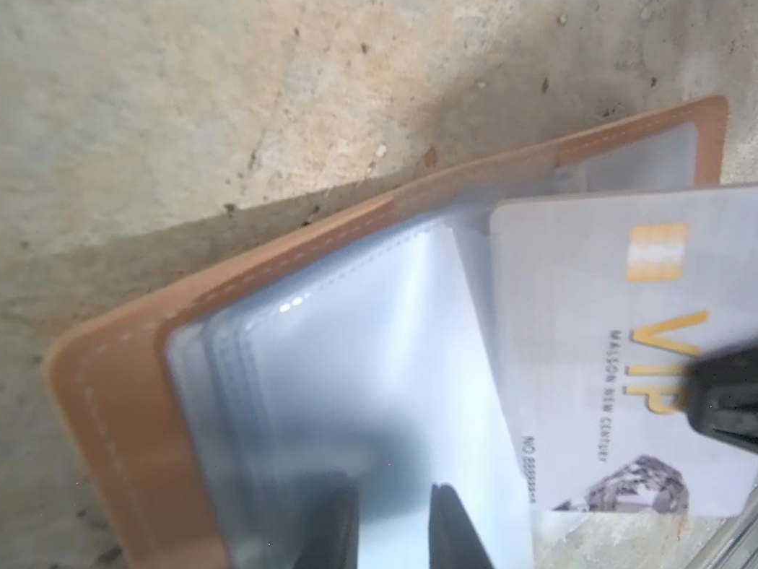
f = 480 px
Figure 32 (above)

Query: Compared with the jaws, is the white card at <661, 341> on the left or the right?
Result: right
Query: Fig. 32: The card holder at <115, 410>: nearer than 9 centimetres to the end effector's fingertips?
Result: yep
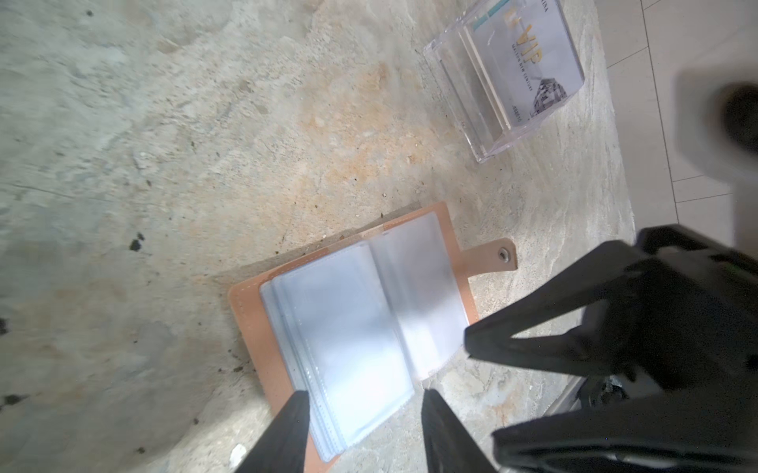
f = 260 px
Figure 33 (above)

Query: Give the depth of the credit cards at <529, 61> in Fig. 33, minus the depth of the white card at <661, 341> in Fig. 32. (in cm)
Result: 12.5 centimetres
